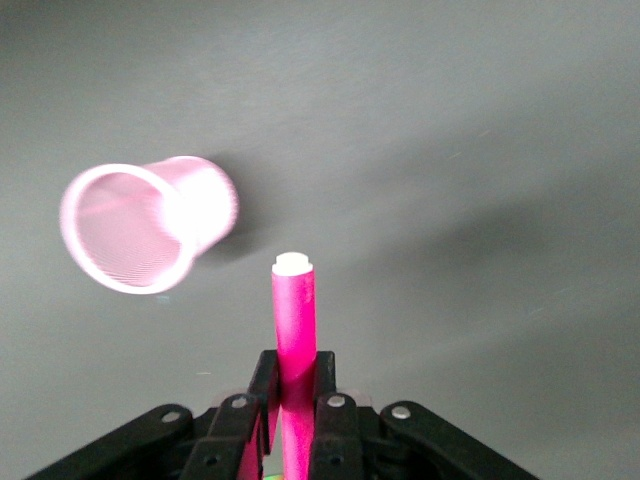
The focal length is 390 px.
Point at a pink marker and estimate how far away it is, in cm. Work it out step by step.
Pixel: (295, 319)
Opposite edges: (279, 366), (315, 365)
Size in the image = sqrt((315 - 279)^2 + (366 - 365)^2) = 36 px
Physical size ≈ 1.3 cm
Depth = focal length * physical size / size in the image = 390 * 1.3 / 36 = 14.1 cm
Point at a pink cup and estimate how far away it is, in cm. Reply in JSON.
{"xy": [139, 224], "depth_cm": 31.8}
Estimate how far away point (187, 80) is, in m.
0.309
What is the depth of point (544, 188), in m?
0.303
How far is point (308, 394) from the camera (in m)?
0.145
